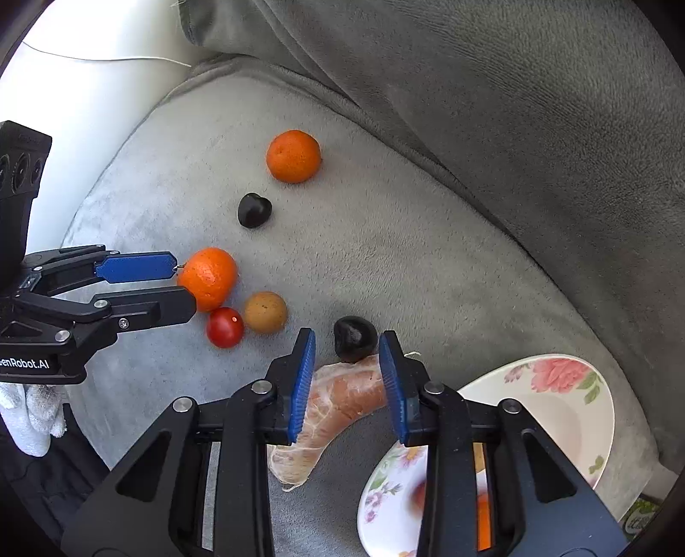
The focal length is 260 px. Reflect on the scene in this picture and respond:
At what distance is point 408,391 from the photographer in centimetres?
7.9

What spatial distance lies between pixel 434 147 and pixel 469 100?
5.6cm

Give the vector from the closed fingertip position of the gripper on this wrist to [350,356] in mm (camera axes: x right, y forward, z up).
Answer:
(3, 7, -10)

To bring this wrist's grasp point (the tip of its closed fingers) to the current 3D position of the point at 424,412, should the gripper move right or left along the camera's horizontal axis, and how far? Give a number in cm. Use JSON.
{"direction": "right", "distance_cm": 2.4}

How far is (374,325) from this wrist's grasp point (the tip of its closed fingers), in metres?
0.027

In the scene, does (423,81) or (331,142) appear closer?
(423,81)

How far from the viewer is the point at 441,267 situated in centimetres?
15.4

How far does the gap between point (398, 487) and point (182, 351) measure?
168mm

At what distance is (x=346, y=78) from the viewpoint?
0.150m

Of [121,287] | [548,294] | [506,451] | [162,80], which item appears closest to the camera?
[506,451]

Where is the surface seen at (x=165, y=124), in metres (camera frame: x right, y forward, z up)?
(-0.213, 0.226, 0.174)

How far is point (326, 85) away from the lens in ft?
0.617

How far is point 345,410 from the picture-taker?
126 millimetres

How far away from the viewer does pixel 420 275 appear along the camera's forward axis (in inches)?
6.06

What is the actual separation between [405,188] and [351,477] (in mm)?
192

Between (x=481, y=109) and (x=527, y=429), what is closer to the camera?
(x=527, y=429)

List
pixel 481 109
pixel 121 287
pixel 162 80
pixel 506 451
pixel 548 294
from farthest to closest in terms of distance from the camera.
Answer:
1. pixel 162 80
2. pixel 121 287
3. pixel 548 294
4. pixel 481 109
5. pixel 506 451

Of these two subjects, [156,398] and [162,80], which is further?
[162,80]

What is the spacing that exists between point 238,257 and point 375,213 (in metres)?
0.097

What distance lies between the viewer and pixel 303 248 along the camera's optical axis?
0.167 metres

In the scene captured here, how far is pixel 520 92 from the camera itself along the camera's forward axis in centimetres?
6.4

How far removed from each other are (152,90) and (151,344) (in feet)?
1.069

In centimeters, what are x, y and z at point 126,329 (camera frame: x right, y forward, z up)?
(-9.6, 8.5, -2.6)

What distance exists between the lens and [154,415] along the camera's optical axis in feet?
0.484

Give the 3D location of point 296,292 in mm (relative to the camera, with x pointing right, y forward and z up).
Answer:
(-29, 161, -14)

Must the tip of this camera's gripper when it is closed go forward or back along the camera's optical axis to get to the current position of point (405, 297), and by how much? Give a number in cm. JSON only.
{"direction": "forward", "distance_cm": 2.3}

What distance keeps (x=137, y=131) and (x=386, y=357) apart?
1.291 feet
